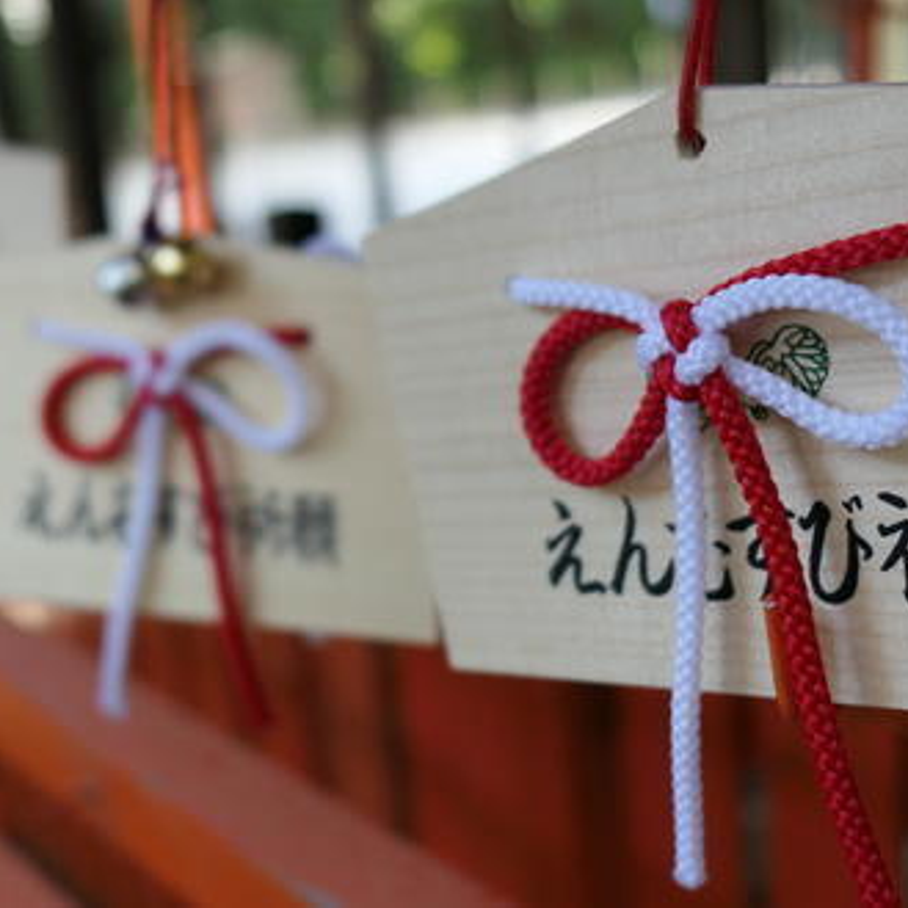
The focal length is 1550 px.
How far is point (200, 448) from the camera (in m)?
0.355
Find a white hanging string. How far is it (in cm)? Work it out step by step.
Location: (691, 451)
Endpoints: (680, 881), (779, 274)
Apparent span = sqrt((779 - 680)**2 + (881 - 274)**2) = 615 px
Actual span ~ 9.2 cm
Distance = focal length * actual span / apparent span = 1550 * 9.2 / 615 = 23.2 cm
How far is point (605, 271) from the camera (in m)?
0.252
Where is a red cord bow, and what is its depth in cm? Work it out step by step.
Location: (205, 489)
Endpoints: (100, 354), (271, 718)
Apparent span = sqrt((271 - 100)**2 + (718 - 354)**2) = 402 px
Actual span ~ 9.6 cm
Distance = focal length * actual span / apparent span = 1550 * 9.6 / 402 = 37.0 cm
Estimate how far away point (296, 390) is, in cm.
33.9
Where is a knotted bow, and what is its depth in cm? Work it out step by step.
Location: (718, 387)
Endpoints: (702, 879), (729, 282)
Apparent span = sqrt((729 - 702)**2 + (879 - 282)**2) = 598 px
Actual span ~ 9.0 cm
Distance = focal length * actual span / apparent span = 1550 * 9.0 / 598 = 23.3 cm
